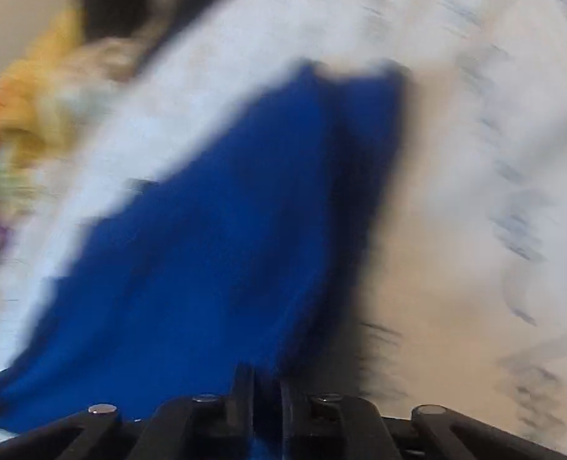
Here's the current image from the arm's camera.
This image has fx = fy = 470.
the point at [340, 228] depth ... 9.2 inches
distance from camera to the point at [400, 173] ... 9.3 inches
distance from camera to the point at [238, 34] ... 22.1 inches
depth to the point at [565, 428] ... 4.8 inches
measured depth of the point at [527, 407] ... 5.3 inches
